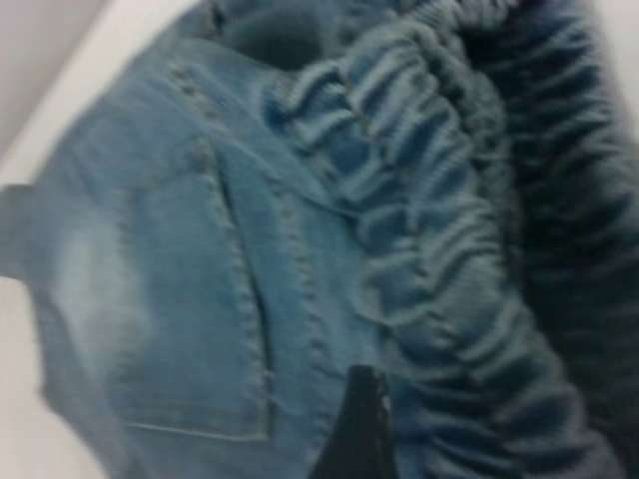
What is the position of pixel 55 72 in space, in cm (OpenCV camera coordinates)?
(-20.0, -13.4, 47.4)

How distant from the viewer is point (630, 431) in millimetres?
155

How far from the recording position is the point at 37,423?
59.1 cm

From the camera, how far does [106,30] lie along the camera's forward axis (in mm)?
390

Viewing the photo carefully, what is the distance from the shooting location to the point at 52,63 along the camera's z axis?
1.559ft

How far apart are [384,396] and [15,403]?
25.39 inches

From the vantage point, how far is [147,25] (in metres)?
0.346

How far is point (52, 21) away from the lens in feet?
1.454

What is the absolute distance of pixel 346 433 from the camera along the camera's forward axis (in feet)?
0.325

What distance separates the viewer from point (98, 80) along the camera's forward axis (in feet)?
1.346

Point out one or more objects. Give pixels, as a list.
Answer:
- waistband (430,229)

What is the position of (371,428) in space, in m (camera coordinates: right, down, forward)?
(0.009, 0.030, 0.099)
